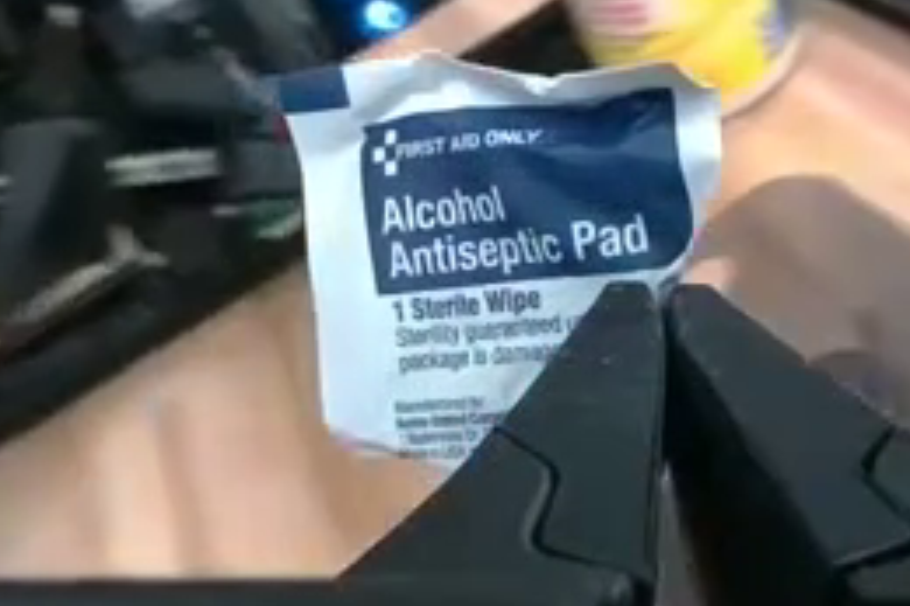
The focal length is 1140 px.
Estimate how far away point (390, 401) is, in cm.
12.2
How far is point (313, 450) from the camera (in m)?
0.513
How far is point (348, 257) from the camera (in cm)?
12.5
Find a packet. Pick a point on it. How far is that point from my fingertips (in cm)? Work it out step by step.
Where the fingertips would meet: pixel (688, 345), depth ~ 10.9 cm
Packet: pixel (505, 190), depth ~ 12.3 cm
Ahead = object depth - fingertip depth = 12.3 - 10.9 = 1.4 cm
Right of the fingertips ~ -1.8 cm
Down from the fingertips ~ -1.4 cm
Distance = sqrt(ahead**2 + right**2 + down**2) = sqrt(1.4**2 + (-1.8)**2 + (-1.4)**2) = 2.7 cm
